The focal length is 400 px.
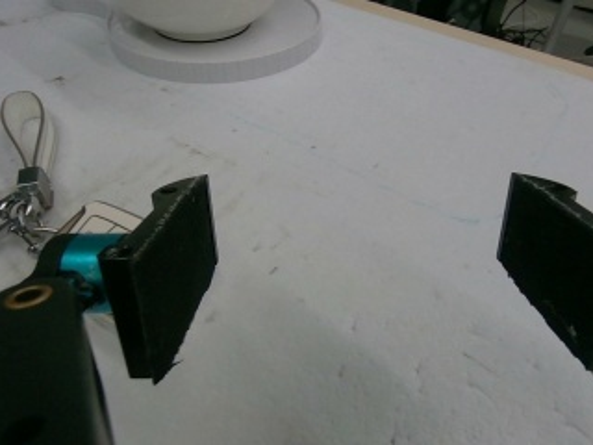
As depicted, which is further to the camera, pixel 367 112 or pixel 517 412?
pixel 367 112

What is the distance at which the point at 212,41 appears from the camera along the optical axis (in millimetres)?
294

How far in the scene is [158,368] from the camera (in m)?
0.081

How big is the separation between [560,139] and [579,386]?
0.158 m

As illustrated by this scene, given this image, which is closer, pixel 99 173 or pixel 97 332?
pixel 97 332

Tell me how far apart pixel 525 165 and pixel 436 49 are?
14.9cm

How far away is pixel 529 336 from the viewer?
0.146m

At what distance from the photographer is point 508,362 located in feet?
0.456

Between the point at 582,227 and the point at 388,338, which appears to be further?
the point at 388,338

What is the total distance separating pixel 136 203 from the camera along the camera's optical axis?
0.200 metres

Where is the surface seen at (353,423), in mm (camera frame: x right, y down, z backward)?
(18, 64, -128)

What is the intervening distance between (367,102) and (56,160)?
7.23 inches

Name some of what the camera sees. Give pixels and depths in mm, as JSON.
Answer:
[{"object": "key fob", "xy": [106, 217], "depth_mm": 175}]

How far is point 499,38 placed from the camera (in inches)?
66.65

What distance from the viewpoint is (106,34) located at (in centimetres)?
33.5

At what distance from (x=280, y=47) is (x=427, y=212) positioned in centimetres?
17.3

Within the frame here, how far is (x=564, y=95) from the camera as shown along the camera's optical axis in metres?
0.265

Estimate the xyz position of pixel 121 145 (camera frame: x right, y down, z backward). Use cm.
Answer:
(-9.7, -4.3, -23.2)
